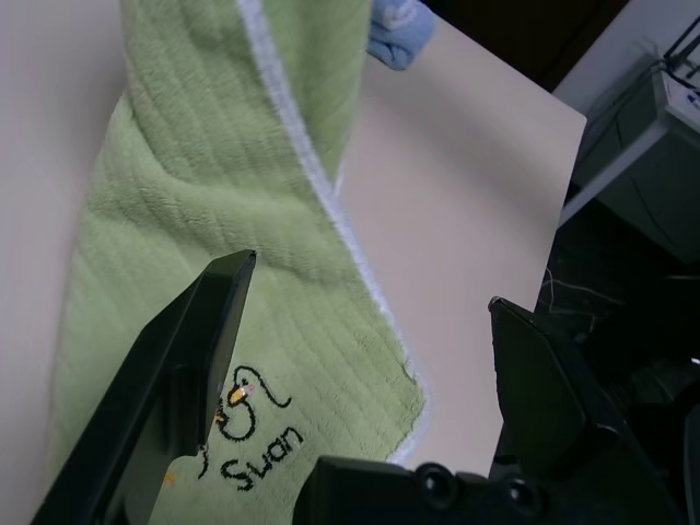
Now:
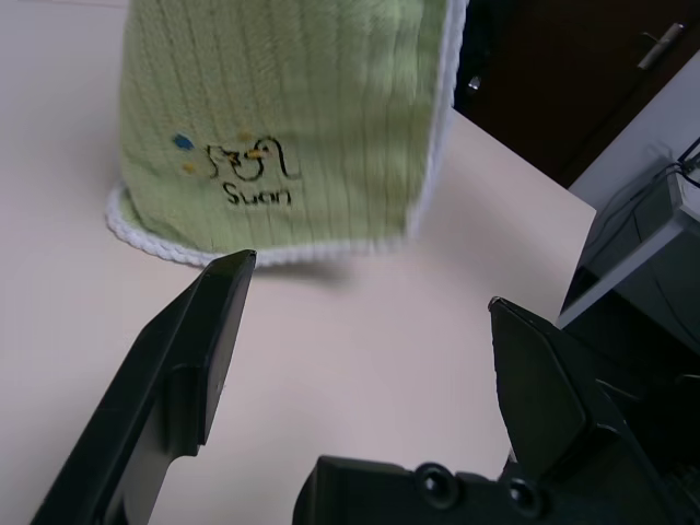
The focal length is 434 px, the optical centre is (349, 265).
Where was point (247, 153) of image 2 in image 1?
moved
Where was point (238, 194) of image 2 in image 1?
moved
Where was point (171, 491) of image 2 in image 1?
hidden
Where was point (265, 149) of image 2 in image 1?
moved
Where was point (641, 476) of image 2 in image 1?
on the gripper
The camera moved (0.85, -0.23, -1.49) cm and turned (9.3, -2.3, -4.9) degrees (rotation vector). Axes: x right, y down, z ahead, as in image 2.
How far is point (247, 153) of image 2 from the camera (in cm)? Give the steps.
Match in image 1: it moved, so can't triangulate
Depth: about 22.8 cm
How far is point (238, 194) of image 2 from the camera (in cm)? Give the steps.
Match in image 1: it moved, so can't triangulate
Depth: about 24.7 cm
